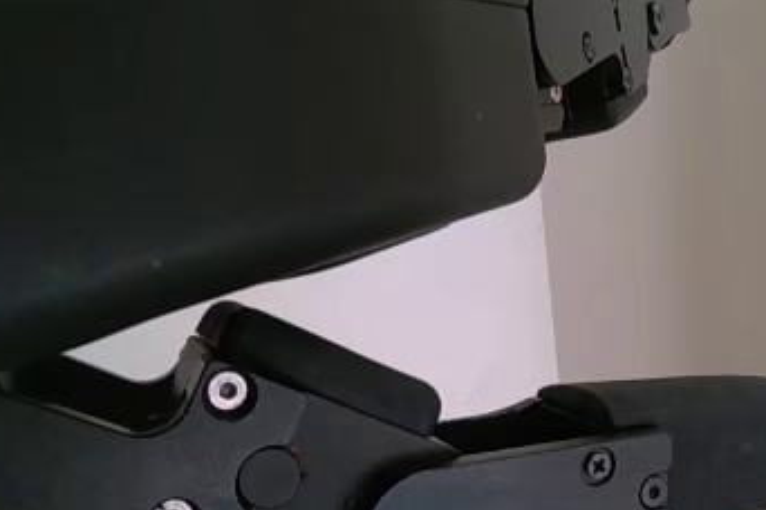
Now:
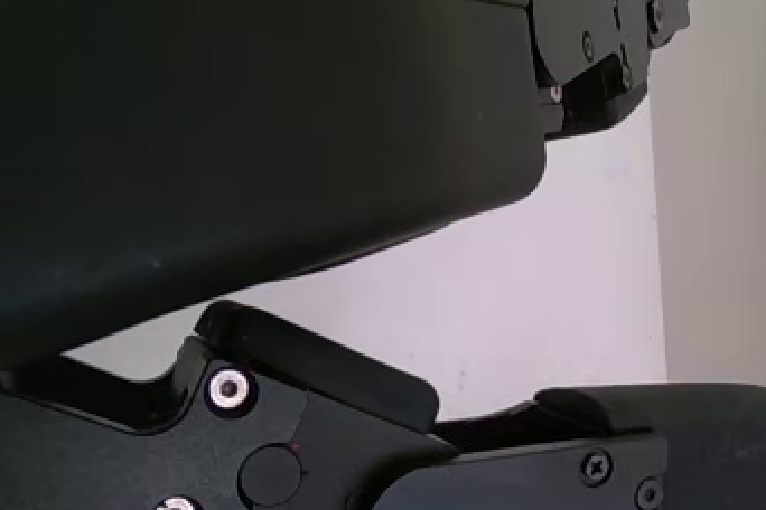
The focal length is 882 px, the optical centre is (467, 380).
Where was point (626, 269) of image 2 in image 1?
[516, 276]
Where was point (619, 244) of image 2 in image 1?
[508, 252]
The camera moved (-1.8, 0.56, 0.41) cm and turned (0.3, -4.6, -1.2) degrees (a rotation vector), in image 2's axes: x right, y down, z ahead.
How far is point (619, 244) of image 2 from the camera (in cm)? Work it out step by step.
In image 1: (508, 252)
Lens distortion: small
Without the rotation = (508, 252) rotated by (-0.3, 4.6, 1.2) degrees = (582, 257)
Parallax in x = 582 − 619 = -37 px
Pixels from centre = 582 − 467 = 115 px
Depth = (focal length × move right − pixels from centre × move ahead) ÷ parallax = (882 × (-1.8) − 115 × 0.41) ÷ (-37) = (-1587.6 − 47.15) ÷ (-37) = -1634.75 ÷ (-37) = 44.2 cm
